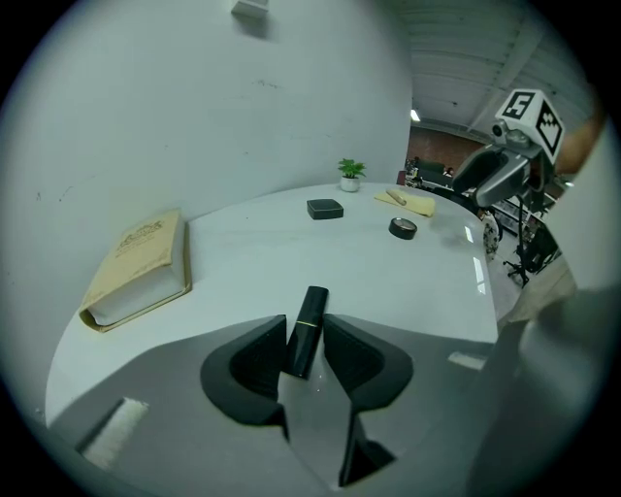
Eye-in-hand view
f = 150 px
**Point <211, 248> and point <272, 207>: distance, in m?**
Roughly 0.177m

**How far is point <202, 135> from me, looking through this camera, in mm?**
Roughly 234mm

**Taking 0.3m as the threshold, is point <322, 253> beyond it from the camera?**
No

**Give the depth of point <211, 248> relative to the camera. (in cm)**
Roughly 21.0cm

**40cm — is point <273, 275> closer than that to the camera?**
Yes

